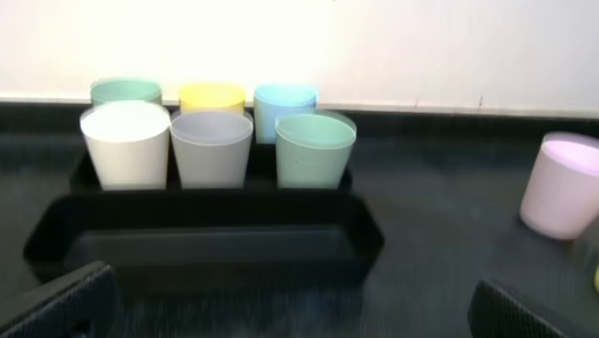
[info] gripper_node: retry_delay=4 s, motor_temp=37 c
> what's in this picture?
it shows several colourful cups and an empty black tray on a dark surface in front of a pale wall.
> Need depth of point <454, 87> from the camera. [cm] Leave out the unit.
52.6
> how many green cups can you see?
there are two green cups.
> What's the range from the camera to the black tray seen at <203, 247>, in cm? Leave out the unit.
31.7
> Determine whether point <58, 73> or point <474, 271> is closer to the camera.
point <474, 271>
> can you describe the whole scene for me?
a group of plastic-looking cups in different colours sits together on a dark surface, behind an empty black tray. a pink cup stands off by itself on the right, and there's a plain pale wall behind everything. dark gripper fingers poke in at the bottom corners.
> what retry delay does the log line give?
the retry delay is 4 s.
